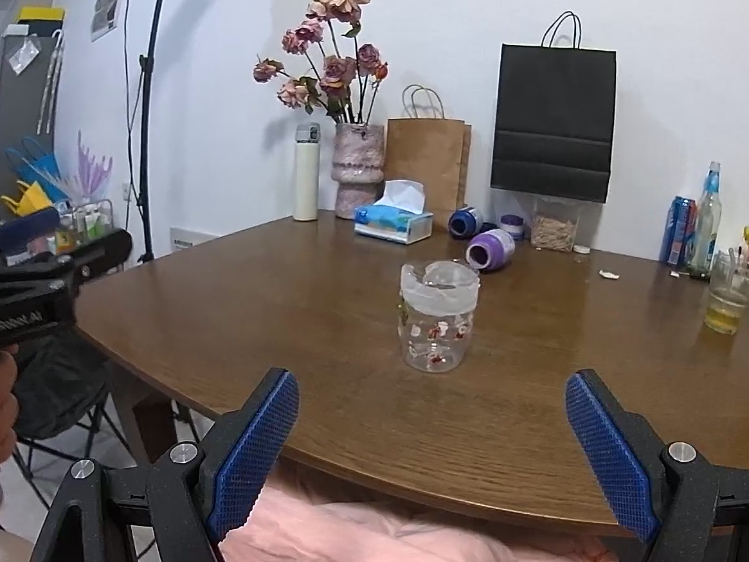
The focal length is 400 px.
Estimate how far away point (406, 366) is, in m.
0.365
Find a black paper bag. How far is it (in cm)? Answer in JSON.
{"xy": [555, 116], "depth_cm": 74.2}
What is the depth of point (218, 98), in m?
1.129
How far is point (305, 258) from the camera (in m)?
0.651
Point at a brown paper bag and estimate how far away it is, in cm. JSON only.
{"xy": [428, 161], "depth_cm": 91.4}
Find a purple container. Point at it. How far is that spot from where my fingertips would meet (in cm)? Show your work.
Where the fingertips would meet: pixel (434, 372), depth: about 12.9 cm
Purple container: pixel (490, 250), depth: about 63.7 cm
Ahead = object depth - fingertip depth = 63.7 - 12.9 = 50.8 cm
Right of the fingertips: about 9.6 cm
Down from the fingertips: about -5.7 cm
Total distance = sqrt(ahead^2 + right^2 + down^2) = sqrt(50.8^2 + 9.6^2 + (-5.7)^2) = 52.0 cm
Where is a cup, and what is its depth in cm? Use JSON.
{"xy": [438, 316], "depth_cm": 33.6}
